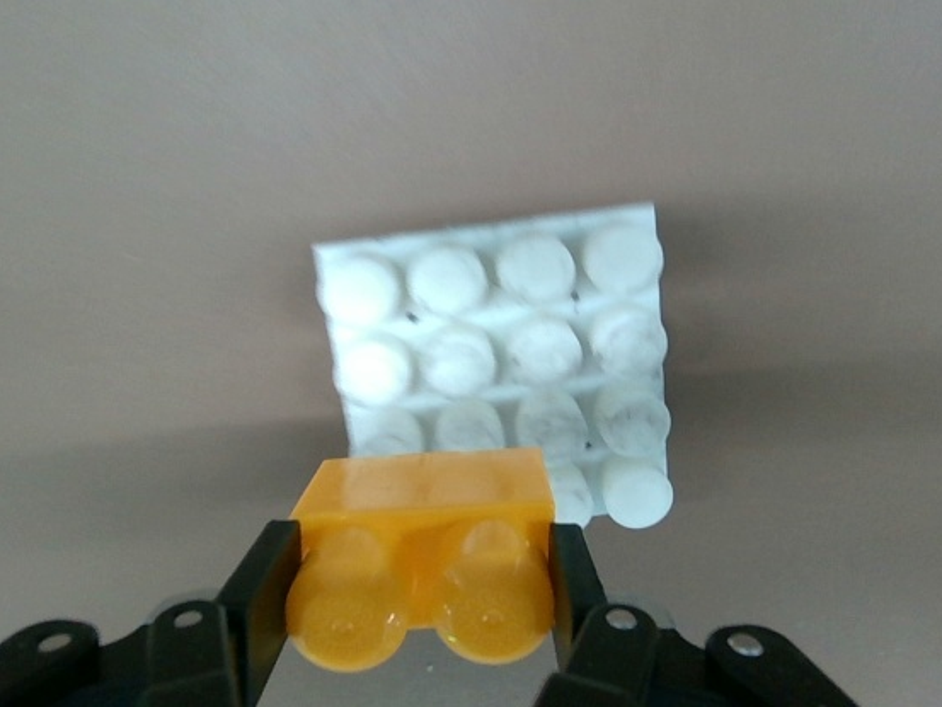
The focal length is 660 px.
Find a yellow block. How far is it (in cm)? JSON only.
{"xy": [416, 540], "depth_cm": 15.5}
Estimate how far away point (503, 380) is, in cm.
25.1
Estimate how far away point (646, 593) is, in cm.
29.8
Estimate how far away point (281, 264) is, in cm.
25.6
